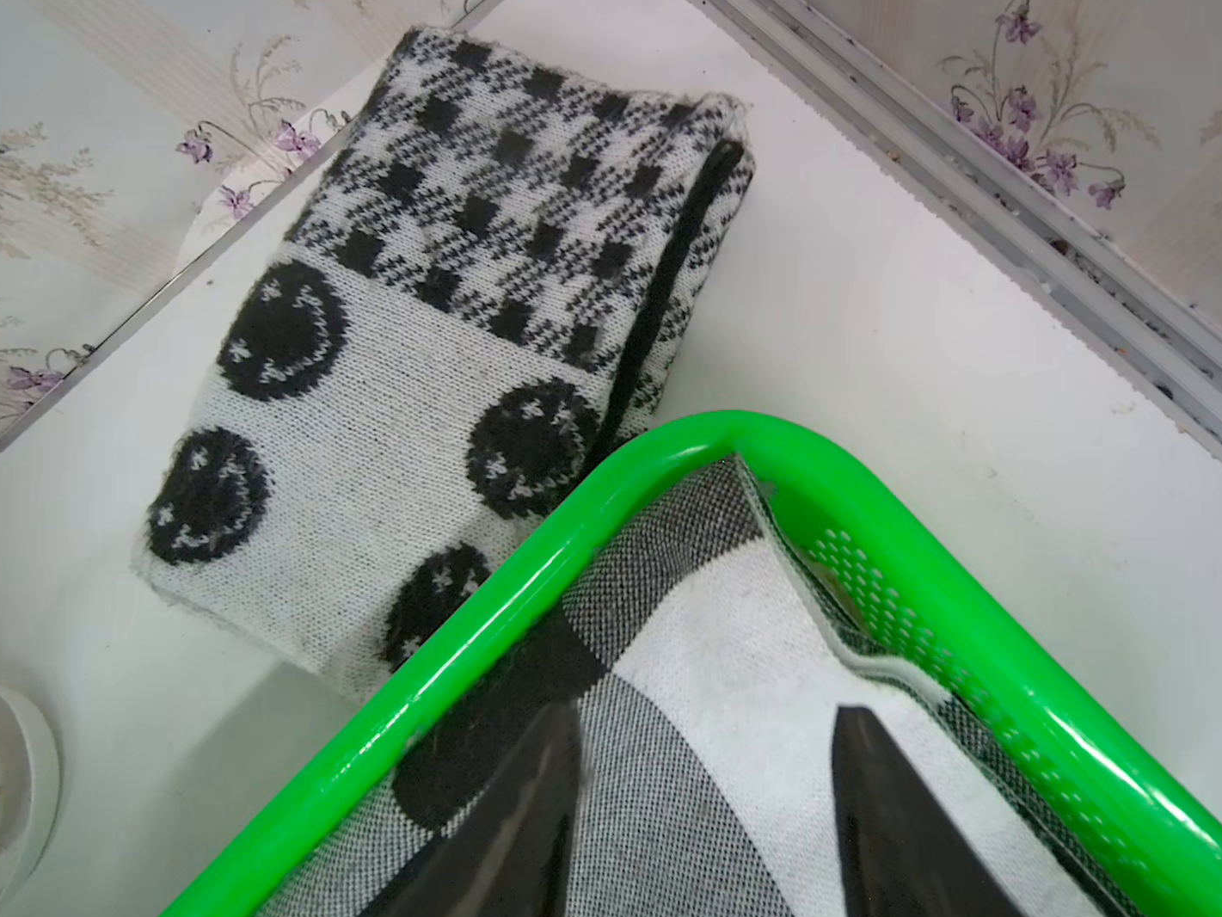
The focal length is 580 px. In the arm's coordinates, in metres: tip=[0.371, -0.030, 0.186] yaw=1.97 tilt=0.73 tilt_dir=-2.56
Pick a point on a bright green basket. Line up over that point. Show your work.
Bright green basket: pixel (1180, 865)
Going straight down, the gripper lands at: (744, 658)
Gap right in the image ≈ 0.116 m
Gap up in the image ≈ -0.045 m
Image right, in the arm's axes = (cos(yaw), sin(yaw)) = (cos(1.97), sin(1.97)) = (-0.389, 0.921)
Image up, in the arm's axes = (-sin(yaw), cos(yaw)) = (-0.921, -0.389)
Move = gap right · image right + gap up · image up = 0.116 · (-0.389, 0.921) + (-0.045) · (-0.921, -0.389) = (-0.004, 0.124) m
Target = tip + move = (0.371, -0.030) + (-0.004, 0.124) = (0.367, 0.094) m
Distance to move = √((-0.004)² + 0.124²) = 0.124 m
Lined up before the move (within 0.02 m)? 0.124 ≥ 0.02, so no
